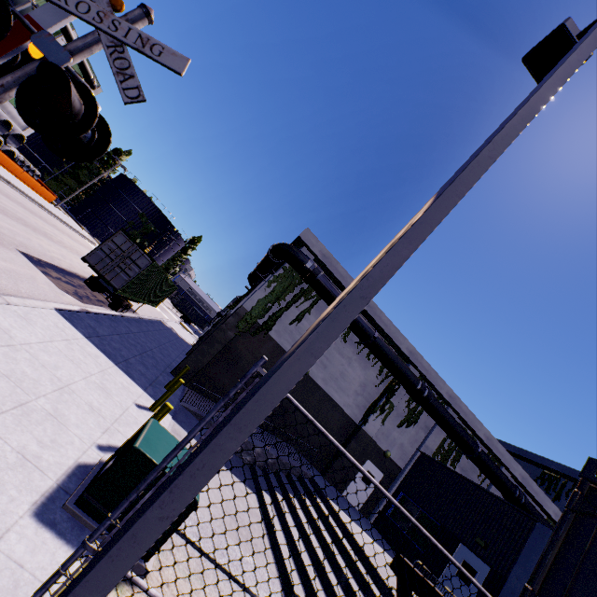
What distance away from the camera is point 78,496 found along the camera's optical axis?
4.16 metres

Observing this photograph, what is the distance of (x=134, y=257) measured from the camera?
1495 centimetres

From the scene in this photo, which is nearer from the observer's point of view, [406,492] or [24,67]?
[24,67]

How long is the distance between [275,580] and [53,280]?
13.8m

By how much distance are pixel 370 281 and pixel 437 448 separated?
20980 mm

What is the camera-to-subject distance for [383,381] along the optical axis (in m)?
18.7

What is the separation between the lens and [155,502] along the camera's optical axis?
1852 mm

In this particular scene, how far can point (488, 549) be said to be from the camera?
1241 centimetres

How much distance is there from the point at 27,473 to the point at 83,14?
571cm

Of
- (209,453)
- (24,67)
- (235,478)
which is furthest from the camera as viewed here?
(235,478)

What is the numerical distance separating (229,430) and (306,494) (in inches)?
478

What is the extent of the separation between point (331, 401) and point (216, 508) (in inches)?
436

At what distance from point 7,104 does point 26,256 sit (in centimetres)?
3549

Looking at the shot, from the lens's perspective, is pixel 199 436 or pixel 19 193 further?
pixel 19 193

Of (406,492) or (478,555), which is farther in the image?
(406,492)

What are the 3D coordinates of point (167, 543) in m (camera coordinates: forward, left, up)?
(5.18, 2.28, -4.25)

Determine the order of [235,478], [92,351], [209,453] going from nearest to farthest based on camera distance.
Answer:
[209,453] < [92,351] < [235,478]

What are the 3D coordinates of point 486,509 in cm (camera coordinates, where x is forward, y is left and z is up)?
(1359, -855, -962)

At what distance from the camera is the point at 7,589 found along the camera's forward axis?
2.76 m

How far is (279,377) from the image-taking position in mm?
2139

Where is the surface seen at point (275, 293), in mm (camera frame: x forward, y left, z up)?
(16656, 1275, 286)

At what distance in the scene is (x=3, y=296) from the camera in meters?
7.28

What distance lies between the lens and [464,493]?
1481cm
